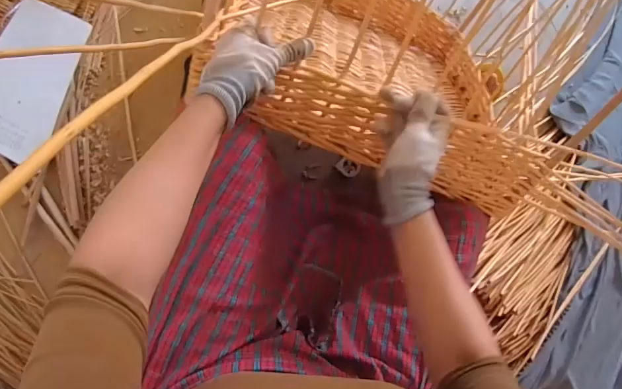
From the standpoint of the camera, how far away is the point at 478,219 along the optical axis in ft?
1.933

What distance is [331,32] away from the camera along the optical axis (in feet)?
2.646

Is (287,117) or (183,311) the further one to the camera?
(287,117)

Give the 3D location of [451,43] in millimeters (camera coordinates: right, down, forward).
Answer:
(354, -381, 937)

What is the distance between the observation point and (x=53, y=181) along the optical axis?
2.438ft

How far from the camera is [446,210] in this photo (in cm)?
61.6

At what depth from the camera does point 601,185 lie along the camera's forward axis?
3.389ft

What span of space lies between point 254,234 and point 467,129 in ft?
1.079

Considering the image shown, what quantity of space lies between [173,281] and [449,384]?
340mm

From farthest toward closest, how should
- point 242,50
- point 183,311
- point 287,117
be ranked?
point 287,117
point 183,311
point 242,50

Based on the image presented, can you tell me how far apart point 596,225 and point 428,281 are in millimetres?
363

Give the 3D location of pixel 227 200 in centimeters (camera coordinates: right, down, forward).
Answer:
(-10.1, 0.8, 48.7)

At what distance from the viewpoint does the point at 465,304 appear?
41.8 centimetres

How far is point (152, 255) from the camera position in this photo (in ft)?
1.061

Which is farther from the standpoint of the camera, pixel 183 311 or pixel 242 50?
pixel 183 311

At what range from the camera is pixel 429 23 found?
94.2 centimetres

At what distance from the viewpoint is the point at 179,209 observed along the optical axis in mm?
356

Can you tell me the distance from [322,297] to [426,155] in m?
0.305

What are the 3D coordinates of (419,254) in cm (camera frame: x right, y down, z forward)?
(11.8, 6.5, 43.0)

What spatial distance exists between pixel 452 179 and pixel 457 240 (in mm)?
95

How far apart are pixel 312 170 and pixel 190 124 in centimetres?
56.8

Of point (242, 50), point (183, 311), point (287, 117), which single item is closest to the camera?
point (242, 50)
